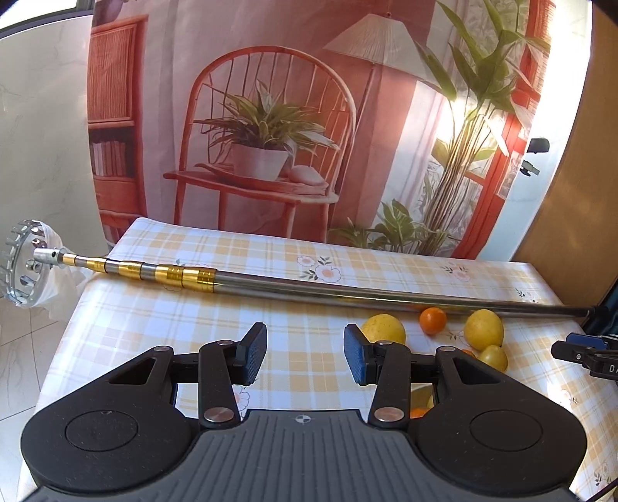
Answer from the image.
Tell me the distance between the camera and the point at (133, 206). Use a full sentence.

The point at (133, 206) has a depth from the camera of 72.9 cm.

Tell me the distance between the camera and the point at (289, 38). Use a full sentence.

The point at (289, 38) has a depth from the camera of 48.6 cm.

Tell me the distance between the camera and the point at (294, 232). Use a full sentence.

The point at (294, 232) has a depth from the camera of 79.5 cm.

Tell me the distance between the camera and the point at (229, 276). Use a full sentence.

The point at (229, 276) has a depth from the camera of 34.0 cm.

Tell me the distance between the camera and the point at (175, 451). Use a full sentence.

The point at (175, 451) has a depth from the camera of 4.5 cm.

